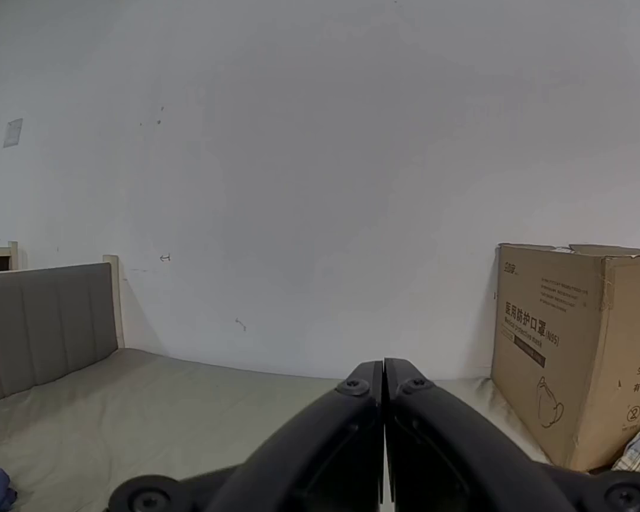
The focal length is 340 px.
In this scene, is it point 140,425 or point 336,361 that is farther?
point 336,361

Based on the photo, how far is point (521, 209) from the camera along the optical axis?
1.030m

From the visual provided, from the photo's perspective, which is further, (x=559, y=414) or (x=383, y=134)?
(x=383, y=134)

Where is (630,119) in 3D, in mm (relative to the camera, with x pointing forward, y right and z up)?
(887, 1263, 547)

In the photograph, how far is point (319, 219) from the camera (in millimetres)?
1167

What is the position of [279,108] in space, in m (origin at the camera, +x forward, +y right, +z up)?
(1.165, -0.165, 0.535)

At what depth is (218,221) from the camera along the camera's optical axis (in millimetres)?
1235

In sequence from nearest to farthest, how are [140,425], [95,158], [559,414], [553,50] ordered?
[559,414] < [140,425] < [553,50] < [95,158]

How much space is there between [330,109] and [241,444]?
3.545 ft

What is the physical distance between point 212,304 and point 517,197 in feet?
3.920

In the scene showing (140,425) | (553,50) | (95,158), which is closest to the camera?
(140,425)

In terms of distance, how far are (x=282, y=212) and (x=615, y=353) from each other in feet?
3.498

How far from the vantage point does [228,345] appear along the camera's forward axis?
1265 mm

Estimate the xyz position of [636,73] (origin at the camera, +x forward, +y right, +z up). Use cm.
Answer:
(84.9, 134.9, 78.5)

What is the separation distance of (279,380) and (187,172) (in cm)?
84.4

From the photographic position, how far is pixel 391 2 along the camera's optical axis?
1056 mm

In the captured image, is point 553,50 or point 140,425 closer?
point 140,425

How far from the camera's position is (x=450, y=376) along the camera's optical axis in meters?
1.127

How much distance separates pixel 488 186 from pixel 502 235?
0.596ft

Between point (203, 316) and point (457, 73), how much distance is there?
1.333 m

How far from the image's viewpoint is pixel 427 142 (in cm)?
108.0

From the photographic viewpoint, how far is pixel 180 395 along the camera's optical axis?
0.981 metres

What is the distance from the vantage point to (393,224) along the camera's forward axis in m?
1.123
